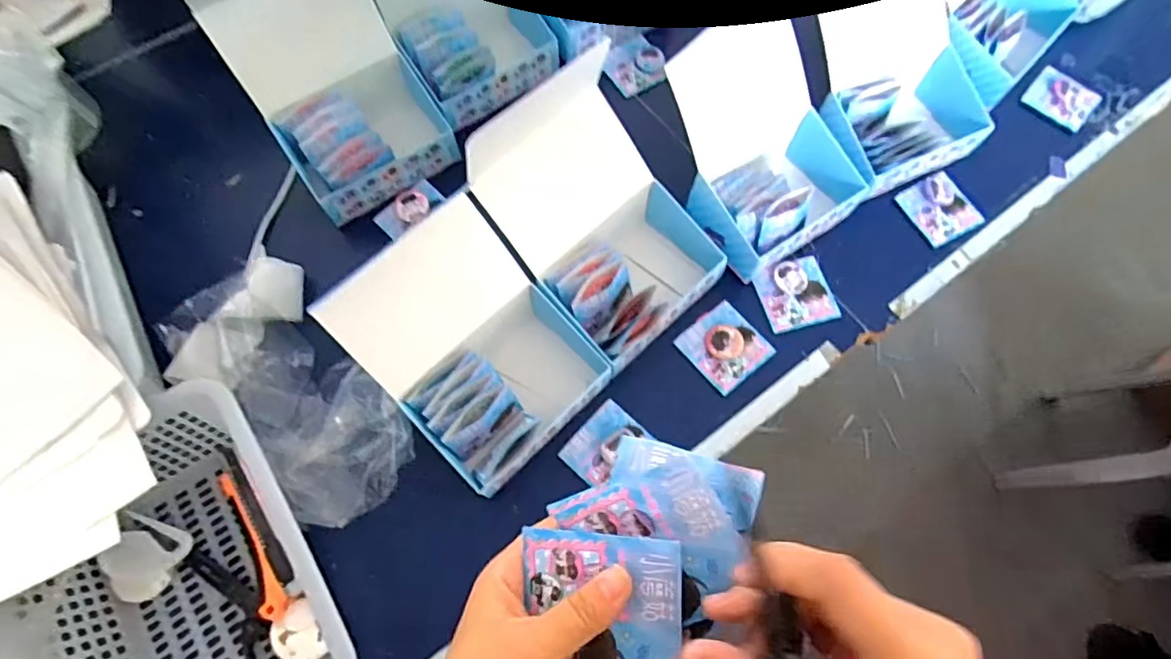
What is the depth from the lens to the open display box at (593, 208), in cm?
50.7
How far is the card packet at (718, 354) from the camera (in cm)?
54.0
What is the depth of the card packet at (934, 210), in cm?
60.6
